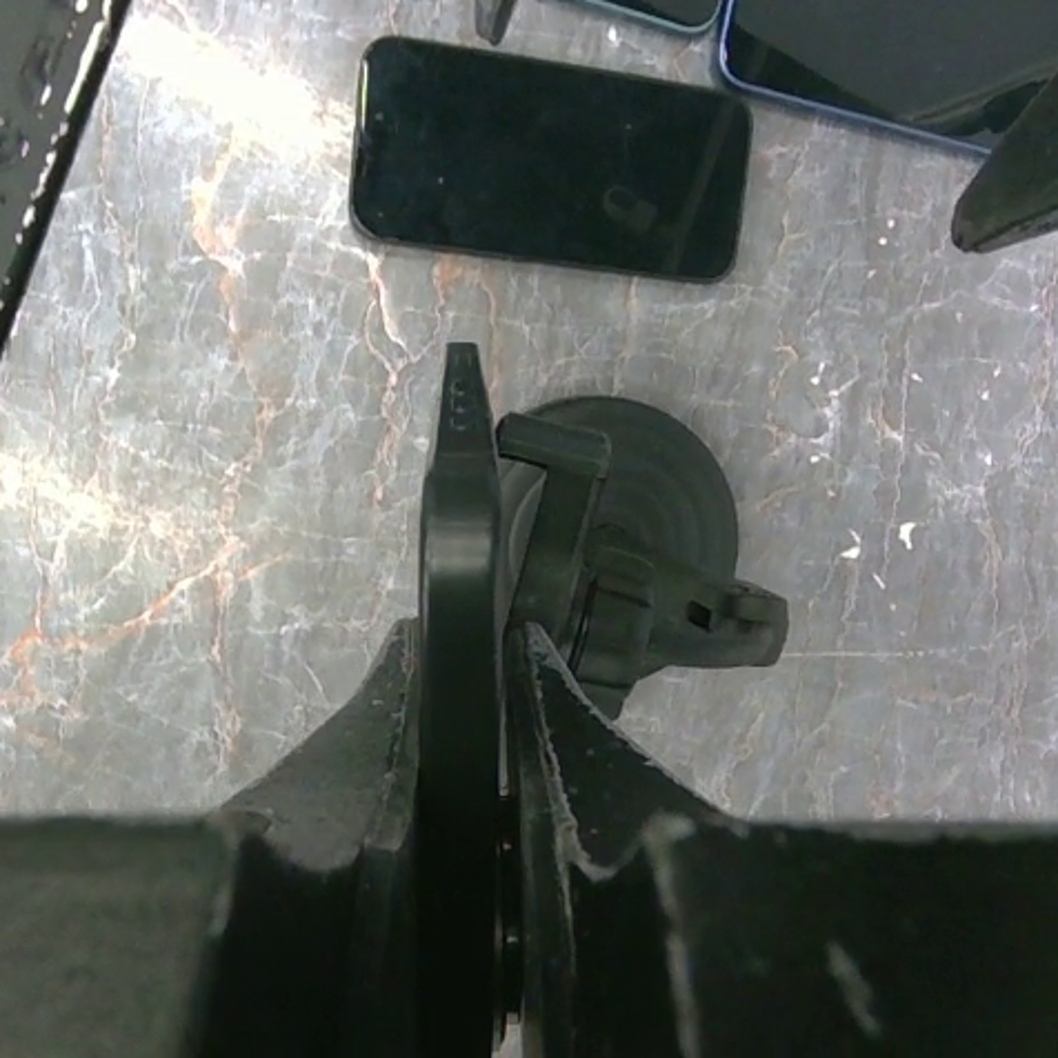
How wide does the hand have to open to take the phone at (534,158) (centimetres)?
6.9
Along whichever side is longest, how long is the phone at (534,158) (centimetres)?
14.4
